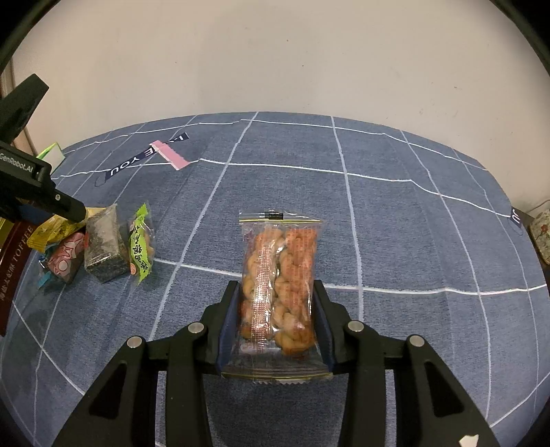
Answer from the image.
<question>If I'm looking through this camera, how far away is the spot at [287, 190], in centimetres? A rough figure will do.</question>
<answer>19 centimetres</answer>
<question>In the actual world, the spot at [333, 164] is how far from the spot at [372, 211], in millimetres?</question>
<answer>75 millimetres</answer>
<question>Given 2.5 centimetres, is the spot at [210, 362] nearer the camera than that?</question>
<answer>no</answer>
